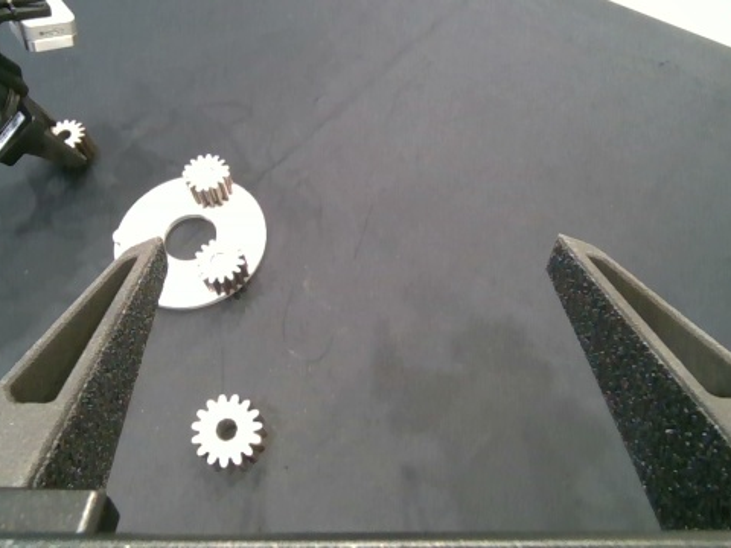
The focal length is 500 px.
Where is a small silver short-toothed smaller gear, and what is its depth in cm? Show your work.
Position in the image: (206, 175)
Opposite edges: (197, 157), (223, 205)
Size in pixels = sqrt((223 - 197)^2 + (205 - 157)^2) = 55 px
Physical size ≈ 5.0 cm
Depth = focal length * physical size / size in pixels = 500 * 5.0 / 55 = 45.5 cm
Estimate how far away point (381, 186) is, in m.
0.475
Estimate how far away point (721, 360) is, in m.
0.084
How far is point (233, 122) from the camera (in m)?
0.525
